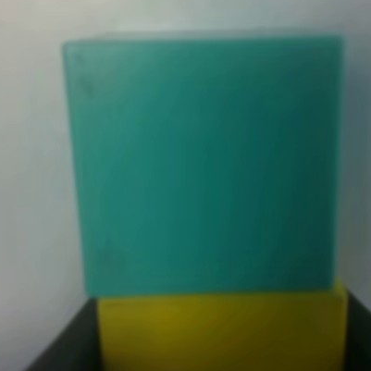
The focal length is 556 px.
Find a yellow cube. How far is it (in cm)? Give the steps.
Position in the image: (223, 339)
Endpoints: (100, 338), (345, 338)
Size in pixels = 345 − 100 = 245 px
Actual size ≈ 4.3 cm
Depth = focal length × actual size ÷ size in pixels = 556 × 4.3 ÷ 245 = 9.8 cm
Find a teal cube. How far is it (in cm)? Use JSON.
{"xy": [204, 163], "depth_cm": 8.6}
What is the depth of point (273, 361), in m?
0.098
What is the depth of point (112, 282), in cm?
9.5
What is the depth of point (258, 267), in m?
0.094
